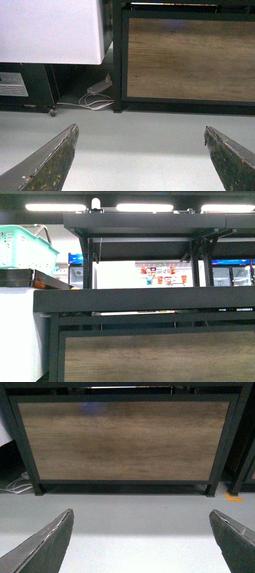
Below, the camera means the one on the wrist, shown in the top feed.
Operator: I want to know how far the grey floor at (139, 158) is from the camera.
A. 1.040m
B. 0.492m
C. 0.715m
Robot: C.
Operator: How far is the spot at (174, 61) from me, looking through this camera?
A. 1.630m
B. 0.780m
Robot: B.
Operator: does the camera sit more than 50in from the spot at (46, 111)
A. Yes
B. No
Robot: B.
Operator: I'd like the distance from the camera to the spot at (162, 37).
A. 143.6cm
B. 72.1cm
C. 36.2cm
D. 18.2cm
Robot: B.
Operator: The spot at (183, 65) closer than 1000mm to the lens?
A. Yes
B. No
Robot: A.
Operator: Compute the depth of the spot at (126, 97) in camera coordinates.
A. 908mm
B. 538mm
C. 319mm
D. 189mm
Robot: A.
